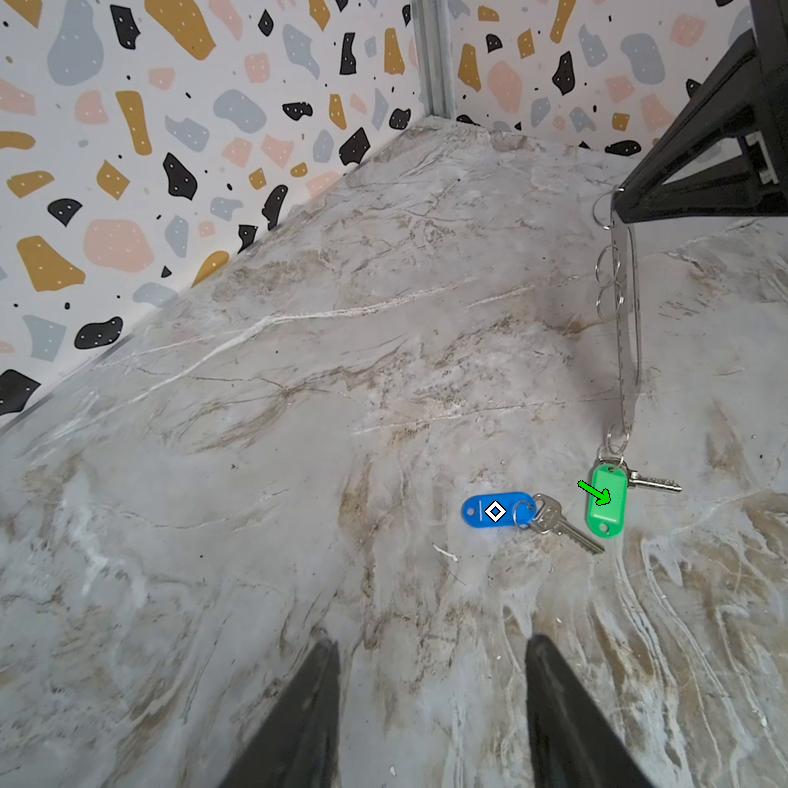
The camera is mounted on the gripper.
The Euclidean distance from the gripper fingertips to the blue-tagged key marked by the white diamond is 208mm.
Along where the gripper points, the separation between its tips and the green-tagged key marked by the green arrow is 168mm.
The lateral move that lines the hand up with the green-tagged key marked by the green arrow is 118mm right.
